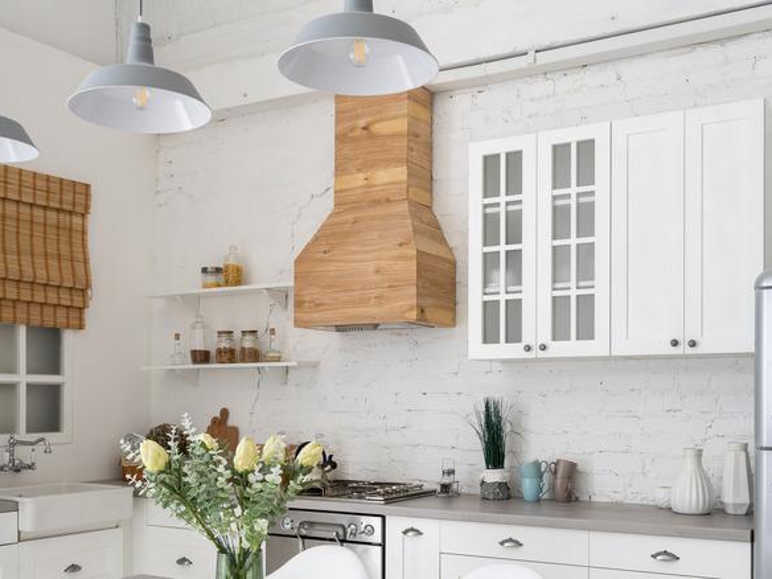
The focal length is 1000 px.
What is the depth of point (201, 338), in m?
5.39
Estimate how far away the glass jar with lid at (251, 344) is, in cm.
519.9
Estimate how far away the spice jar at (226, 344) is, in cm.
522.3
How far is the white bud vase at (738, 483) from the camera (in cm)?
376.7
